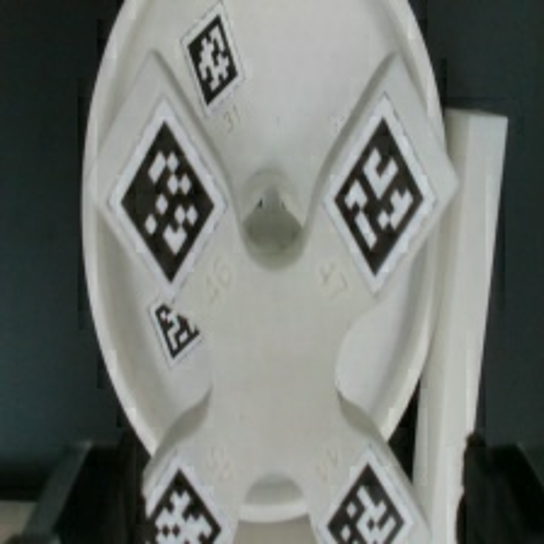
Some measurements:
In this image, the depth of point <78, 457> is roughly 0.073 m.
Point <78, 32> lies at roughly 0.210 m from the camera.
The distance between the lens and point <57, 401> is 0.246 m.
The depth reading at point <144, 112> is 0.114 m.
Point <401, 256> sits 0.123 m from the camera.
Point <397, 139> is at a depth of 0.117 m.
